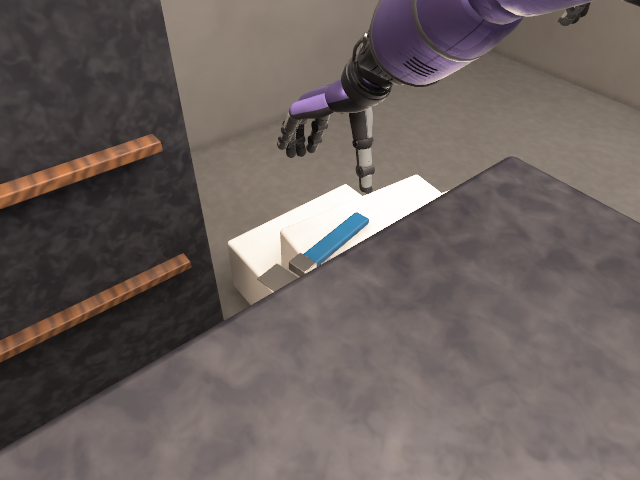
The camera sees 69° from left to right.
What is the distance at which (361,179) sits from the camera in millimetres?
979

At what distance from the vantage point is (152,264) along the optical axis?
1.147m

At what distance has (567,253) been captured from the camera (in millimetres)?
621

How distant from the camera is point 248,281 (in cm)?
144.0

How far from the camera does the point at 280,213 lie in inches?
73.94

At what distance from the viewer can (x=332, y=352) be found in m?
0.502

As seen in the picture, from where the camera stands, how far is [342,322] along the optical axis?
1.740 ft

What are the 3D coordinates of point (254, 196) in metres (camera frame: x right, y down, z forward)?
(-0.276, -0.183, 1.951)

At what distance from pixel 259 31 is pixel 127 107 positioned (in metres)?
1.342

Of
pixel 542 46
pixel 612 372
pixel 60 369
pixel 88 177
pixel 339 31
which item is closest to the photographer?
pixel 612 372

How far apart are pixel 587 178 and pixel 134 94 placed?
199.3 cm

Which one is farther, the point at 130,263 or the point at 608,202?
the point at 608,202

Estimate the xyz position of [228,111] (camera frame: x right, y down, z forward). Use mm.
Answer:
(-430, -604, 2177)

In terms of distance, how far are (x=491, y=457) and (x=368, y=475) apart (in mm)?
116

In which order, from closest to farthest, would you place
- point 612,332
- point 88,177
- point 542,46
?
point 612,332
point 88,177
point 542,46

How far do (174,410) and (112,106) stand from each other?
0.635m

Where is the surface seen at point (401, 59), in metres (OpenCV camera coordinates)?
(0.108, -0.239, 0.613)

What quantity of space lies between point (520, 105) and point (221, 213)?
1799mm

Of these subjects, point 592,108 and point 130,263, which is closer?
point 130,263

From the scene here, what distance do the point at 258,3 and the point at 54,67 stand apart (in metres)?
1.409

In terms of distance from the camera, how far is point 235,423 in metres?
0.443

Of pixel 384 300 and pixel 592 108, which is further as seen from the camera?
pixel 592 108

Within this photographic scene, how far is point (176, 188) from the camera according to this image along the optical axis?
106.4cm
